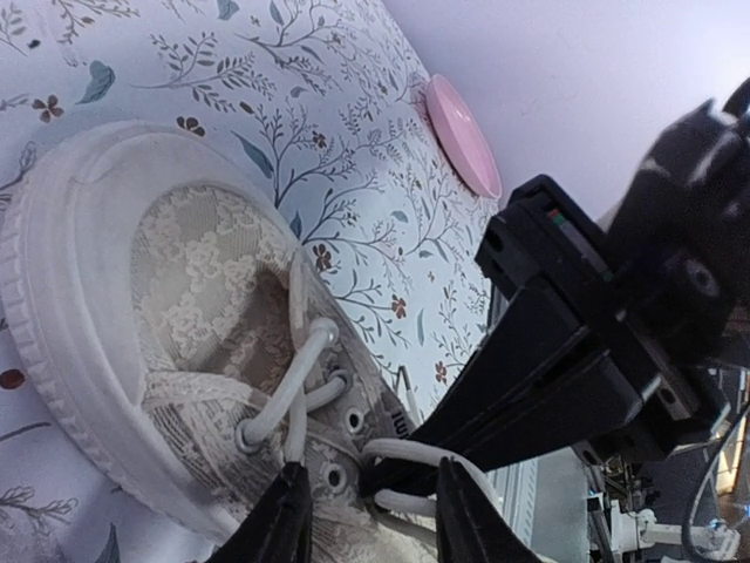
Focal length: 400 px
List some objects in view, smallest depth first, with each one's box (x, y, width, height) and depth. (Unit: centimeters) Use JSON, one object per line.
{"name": "white lace sneaker", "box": [0, 123, 435, 440], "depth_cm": 8.9}
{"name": "pink plate", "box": [427, 75, 75, 124], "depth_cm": 56.7}

